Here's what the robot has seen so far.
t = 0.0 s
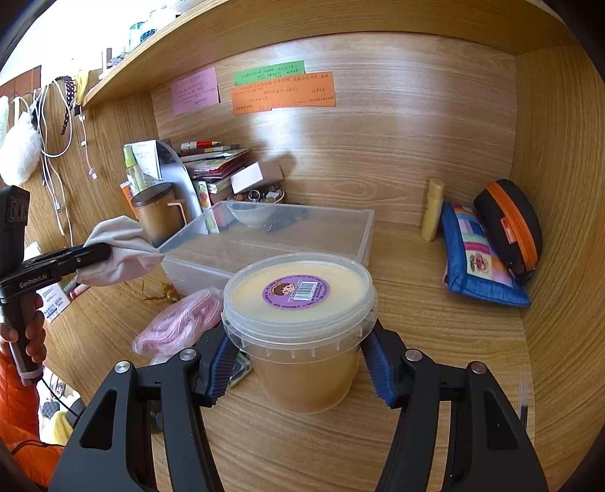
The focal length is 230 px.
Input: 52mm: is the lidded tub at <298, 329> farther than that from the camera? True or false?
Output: true
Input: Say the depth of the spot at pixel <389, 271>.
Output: 310mm
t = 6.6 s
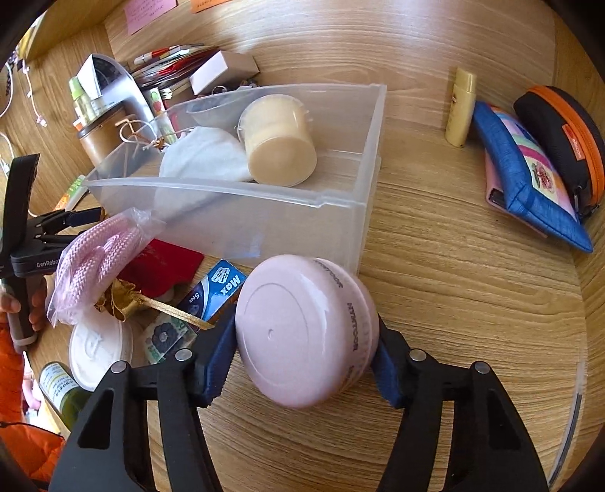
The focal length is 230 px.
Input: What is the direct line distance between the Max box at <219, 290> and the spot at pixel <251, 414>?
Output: 78mm
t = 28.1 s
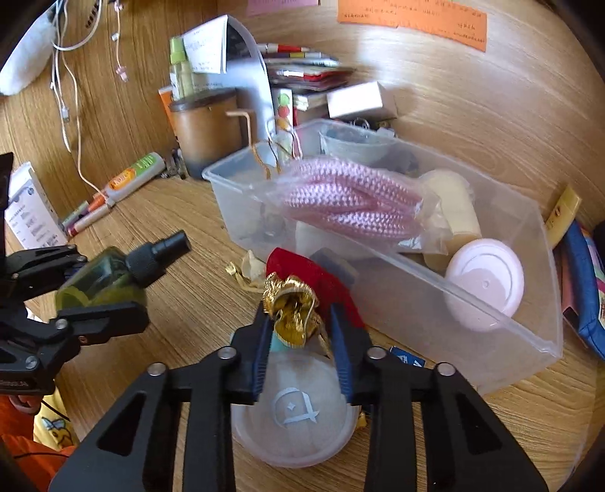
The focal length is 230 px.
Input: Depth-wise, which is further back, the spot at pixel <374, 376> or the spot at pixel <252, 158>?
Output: the spot at pixel <252, 158>
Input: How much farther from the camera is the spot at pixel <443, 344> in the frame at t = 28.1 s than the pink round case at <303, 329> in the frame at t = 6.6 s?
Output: 36mm
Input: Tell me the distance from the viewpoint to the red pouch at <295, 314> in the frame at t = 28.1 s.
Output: 110mm
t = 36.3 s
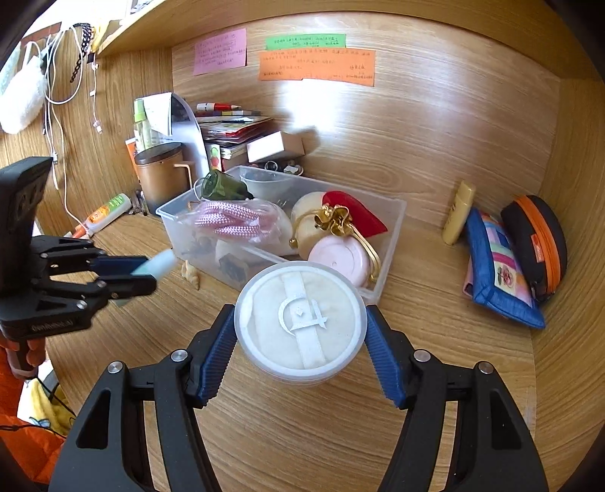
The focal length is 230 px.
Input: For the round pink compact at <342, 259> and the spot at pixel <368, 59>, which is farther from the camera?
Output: the spot at pixel <368, 59>
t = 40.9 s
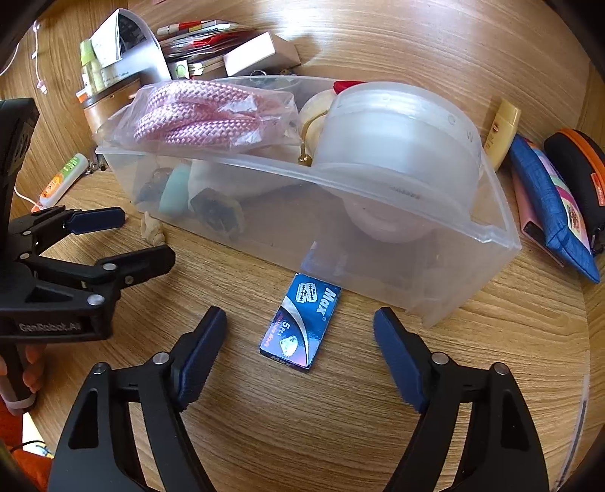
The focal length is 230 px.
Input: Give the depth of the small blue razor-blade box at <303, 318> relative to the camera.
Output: 116mm
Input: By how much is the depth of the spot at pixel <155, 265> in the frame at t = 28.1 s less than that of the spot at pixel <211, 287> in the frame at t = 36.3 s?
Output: 145mm
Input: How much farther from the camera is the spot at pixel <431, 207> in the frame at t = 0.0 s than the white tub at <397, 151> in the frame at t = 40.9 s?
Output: 259mm
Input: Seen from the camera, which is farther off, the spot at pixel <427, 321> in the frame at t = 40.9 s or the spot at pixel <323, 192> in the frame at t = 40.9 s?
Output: the spot at pixel <427, 321> in the frame at t = 40.9 s
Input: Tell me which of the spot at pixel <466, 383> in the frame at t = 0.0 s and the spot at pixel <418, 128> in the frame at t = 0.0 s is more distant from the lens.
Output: the spot at pixel <418, 128> in the frame at t = 0.0 s
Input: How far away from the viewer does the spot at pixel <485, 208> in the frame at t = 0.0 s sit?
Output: 245mm
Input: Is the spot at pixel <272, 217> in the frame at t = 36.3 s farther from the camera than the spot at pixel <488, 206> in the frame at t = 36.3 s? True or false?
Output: false
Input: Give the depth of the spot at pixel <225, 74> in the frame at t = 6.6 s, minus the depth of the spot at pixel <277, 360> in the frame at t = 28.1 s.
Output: 115mm
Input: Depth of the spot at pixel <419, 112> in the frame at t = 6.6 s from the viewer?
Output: 247mm
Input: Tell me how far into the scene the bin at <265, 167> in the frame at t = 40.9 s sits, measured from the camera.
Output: 78mm
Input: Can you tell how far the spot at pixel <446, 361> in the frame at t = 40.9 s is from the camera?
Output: 66mm
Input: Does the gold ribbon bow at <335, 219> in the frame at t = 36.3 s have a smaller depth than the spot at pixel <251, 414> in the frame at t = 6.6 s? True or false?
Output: false
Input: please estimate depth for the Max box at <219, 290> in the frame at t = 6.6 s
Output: 140mm
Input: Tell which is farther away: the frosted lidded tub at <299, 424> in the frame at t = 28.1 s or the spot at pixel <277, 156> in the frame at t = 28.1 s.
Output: the spot at pixel <277, 156> in the frame at t = 28.1 s
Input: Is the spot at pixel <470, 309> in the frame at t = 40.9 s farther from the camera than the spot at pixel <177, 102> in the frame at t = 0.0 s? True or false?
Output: false
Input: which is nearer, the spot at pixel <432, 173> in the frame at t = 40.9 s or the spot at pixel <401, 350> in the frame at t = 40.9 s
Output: the spot at pixel <432, 173> in the frame at t = 40.9 s
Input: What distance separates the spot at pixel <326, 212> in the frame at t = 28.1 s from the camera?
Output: 95mm
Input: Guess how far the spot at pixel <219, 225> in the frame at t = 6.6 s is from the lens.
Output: 122mm
